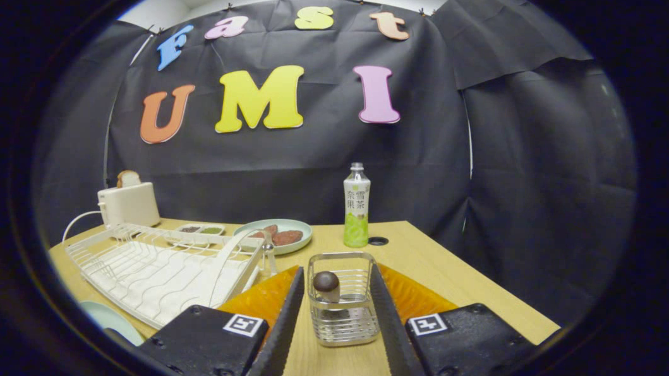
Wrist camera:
The actual distance between the orange plate near (418, 296) and the drink bottle near (355, 207) is close to 13.5 inches.
The drink bottle near (355, 207) sits deeper in the scene than the orange plate near (418, 296), by 13.4 inches.
The direct distance between pixel (225, 206) and pixel (444, 235) works out to 37.2 inches.
distance from pixel (457, 120) to pixel (255, 186) is roughly 35.3 inches
For pixel (444, 235) versus pixel (271, 110), the deeper object is pixel (444, 235).
The 3D distance between pixel (271, 110) and pixel (196, 217) comes to 23.3 inches.
The camera's distance to pixel (196, 217) comes out to 28.0 inches.
